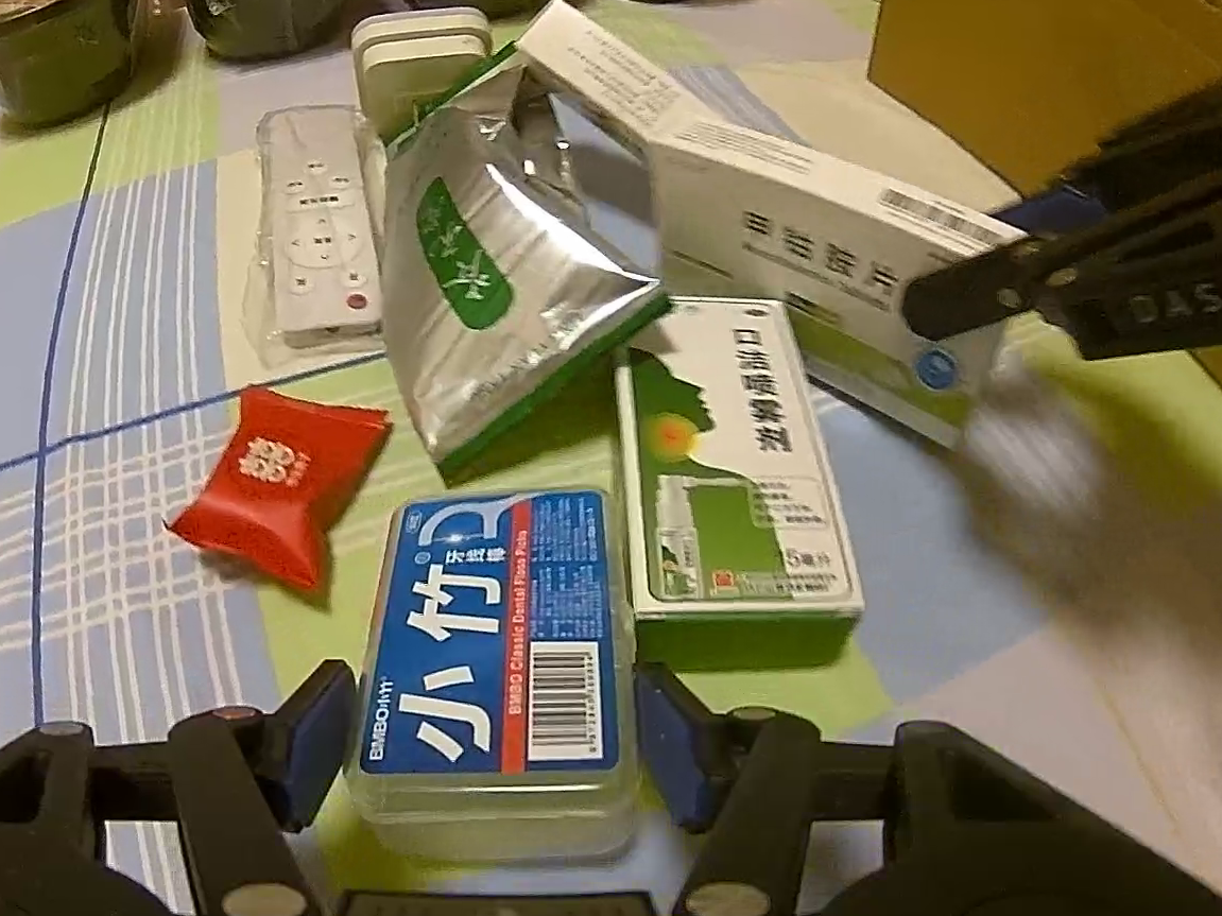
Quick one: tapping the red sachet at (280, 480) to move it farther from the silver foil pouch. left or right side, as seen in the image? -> Right.
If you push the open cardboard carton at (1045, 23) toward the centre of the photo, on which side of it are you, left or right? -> Right.
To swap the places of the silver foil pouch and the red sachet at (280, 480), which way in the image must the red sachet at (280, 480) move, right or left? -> Right.
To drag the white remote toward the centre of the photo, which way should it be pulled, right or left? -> Right.
